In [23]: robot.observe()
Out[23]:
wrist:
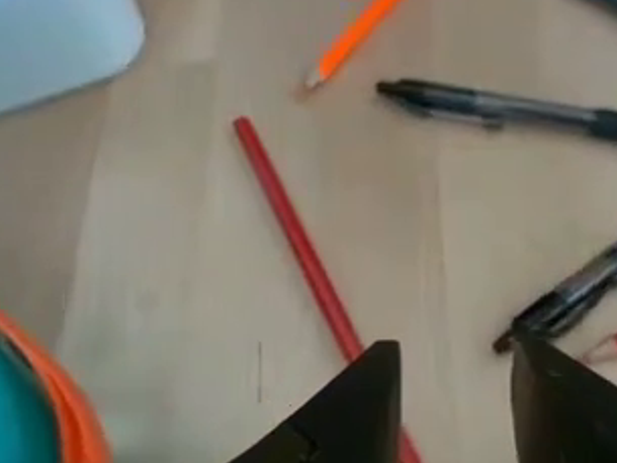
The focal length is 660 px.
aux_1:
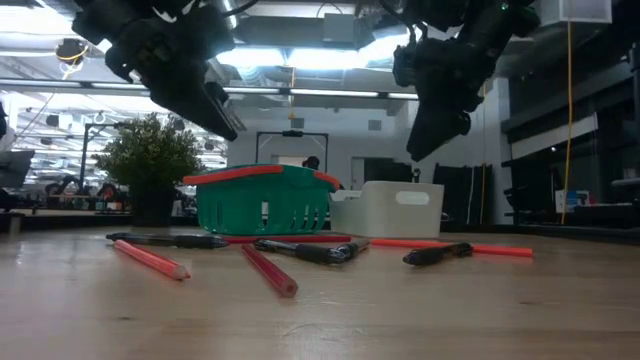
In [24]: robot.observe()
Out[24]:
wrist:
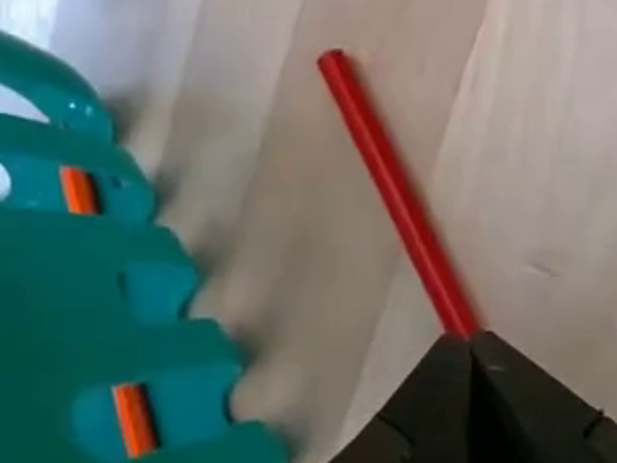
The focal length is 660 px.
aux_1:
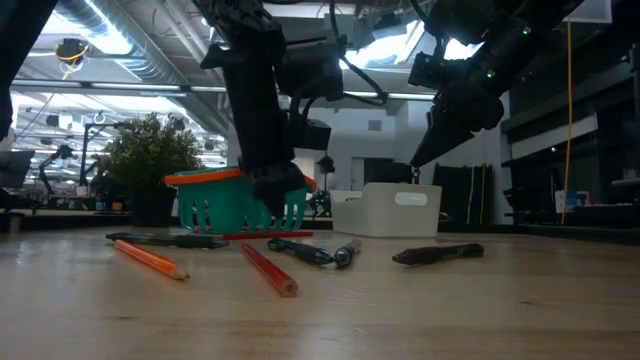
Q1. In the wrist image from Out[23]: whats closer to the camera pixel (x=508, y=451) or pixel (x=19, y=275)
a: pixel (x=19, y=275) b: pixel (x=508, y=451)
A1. b

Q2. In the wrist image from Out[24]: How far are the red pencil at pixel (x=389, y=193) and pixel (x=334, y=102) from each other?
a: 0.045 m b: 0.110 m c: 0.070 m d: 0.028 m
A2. d

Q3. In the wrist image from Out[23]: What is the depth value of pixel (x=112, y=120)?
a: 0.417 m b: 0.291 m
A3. b

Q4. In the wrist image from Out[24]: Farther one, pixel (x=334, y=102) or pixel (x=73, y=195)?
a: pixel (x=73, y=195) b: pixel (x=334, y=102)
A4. a

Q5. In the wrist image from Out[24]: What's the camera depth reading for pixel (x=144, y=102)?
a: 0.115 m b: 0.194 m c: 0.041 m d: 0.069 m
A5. b

